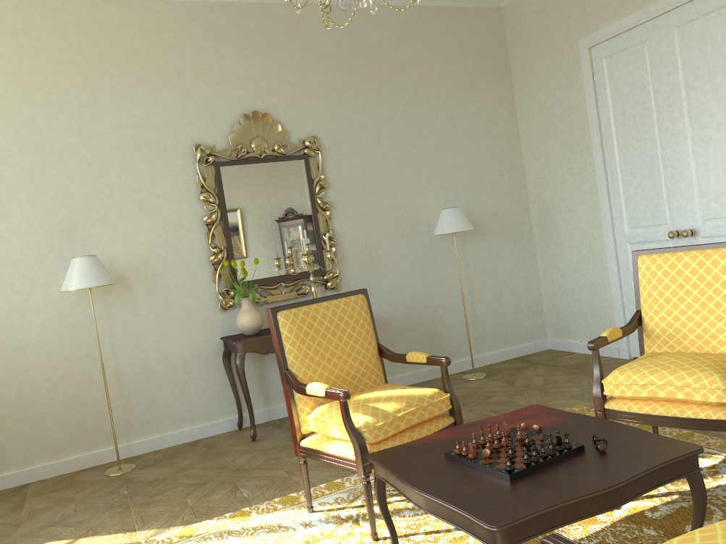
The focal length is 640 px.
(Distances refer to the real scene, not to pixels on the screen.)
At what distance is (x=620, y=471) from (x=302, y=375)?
169 cm

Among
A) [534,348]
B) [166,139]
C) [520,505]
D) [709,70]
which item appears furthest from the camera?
[534,348]

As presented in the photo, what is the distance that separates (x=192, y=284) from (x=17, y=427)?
159 cm

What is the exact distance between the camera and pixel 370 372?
3583 millimetres

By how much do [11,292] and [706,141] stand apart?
5152 mm

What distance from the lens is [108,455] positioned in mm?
4845

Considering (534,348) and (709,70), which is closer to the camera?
(709,70)

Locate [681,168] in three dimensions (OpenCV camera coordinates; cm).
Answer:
(243, -79, 489)

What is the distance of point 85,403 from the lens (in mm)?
4803

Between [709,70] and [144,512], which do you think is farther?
[709,70]

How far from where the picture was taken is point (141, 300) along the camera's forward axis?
4981 mm

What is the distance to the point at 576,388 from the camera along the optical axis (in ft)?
16.3

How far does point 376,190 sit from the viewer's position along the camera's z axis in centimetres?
583

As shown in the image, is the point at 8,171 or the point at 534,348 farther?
the point at 534,348

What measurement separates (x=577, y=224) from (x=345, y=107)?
240cm

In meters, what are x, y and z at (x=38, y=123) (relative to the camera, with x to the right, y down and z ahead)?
(-2.38, -1.09, 4.72)

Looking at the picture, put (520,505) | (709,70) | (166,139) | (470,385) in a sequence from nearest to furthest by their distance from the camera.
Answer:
(520,505), (709,70), (166,139), (470,385)

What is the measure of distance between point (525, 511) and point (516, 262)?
4.76 meters

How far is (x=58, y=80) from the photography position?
478 centimetres

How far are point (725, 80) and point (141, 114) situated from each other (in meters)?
4.29

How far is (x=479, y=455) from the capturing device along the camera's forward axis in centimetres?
235

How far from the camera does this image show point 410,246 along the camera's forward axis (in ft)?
19.6

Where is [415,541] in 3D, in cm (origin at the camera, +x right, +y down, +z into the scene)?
(23, 119, 284)
